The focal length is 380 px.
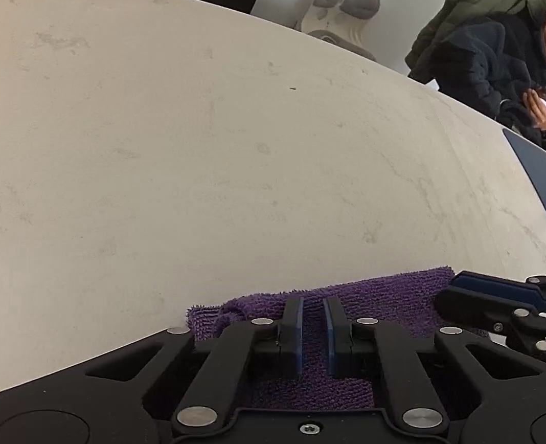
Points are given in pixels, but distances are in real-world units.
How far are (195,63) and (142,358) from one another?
0.188m

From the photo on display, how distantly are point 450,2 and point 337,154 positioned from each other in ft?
4.229

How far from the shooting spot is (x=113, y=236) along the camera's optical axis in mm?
137

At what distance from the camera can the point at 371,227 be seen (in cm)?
19.7

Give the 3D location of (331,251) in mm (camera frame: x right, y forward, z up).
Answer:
(27, 176, -14)

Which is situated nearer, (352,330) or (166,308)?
(352,330)

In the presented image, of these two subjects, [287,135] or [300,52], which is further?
[300,52]

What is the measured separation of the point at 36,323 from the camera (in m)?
0.107

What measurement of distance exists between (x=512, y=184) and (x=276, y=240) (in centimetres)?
27.9

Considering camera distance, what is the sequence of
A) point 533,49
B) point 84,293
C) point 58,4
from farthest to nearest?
point 533,49 > point 58,4 > point 84,293

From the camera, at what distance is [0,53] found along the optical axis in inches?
6.24

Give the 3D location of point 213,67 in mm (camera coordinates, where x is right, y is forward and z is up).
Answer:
(-38, 223, 96)

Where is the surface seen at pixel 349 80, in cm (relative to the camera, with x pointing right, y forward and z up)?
(6.0, 28.7, 11.3)

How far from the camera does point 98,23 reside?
20.5 centimetres

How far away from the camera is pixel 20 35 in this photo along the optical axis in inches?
6.78

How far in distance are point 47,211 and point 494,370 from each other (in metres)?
0.155

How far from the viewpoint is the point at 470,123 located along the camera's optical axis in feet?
1.170

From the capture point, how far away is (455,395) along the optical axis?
0.072 meters

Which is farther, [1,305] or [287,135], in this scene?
[287,135]

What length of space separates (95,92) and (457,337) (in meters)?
0.188

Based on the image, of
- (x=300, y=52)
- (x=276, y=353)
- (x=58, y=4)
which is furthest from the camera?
(x=300, y=52)

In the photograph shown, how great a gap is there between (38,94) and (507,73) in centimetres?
122.8

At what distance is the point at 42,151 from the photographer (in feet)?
0.468
